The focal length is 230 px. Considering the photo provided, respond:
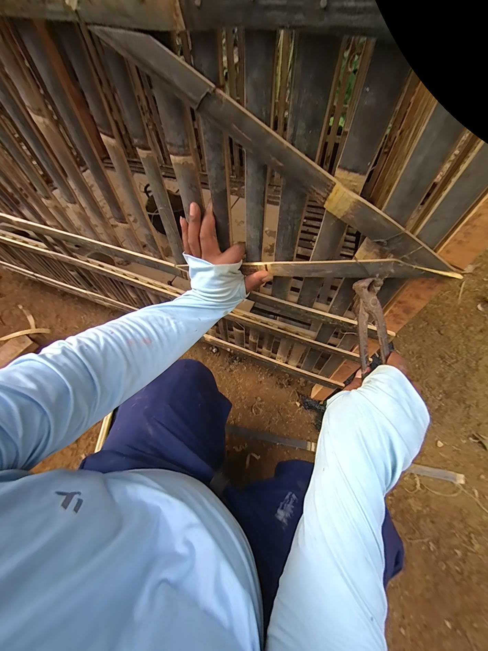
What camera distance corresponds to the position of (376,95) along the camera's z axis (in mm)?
174

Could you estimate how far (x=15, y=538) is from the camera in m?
0.148

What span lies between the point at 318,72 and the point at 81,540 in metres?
0.397

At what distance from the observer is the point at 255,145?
224mm

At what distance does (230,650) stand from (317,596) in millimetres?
82

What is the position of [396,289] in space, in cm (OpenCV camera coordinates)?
(19.7, -4.6, 30.0)

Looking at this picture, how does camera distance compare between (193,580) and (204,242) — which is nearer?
(193,580)

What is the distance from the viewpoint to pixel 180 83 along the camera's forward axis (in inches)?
8.12

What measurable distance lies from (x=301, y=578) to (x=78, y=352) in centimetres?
33.9

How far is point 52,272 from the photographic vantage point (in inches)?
32.88

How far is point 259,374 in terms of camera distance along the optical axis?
33.87 inches

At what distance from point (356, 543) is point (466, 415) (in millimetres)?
872

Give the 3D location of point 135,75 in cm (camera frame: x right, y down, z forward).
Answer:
(-10.5, -24.3, 22.5)

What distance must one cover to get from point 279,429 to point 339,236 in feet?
2.147

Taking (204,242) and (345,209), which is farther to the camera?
(204,242)

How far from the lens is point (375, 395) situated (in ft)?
0.830

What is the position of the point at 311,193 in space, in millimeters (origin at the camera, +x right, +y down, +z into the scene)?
(69, -134, 235)

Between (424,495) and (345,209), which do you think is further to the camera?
(424,495)

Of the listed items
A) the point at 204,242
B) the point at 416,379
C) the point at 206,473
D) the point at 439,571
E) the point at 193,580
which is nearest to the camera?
the point at 193,580

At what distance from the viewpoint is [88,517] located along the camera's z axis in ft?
0.631

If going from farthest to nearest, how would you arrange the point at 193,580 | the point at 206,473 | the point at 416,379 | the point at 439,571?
the point at 416,379 → the point at 439,571 → the point at 206,473 → the point at 193,580

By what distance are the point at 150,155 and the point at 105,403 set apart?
320mm

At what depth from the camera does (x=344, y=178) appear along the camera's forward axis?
222 millimetres
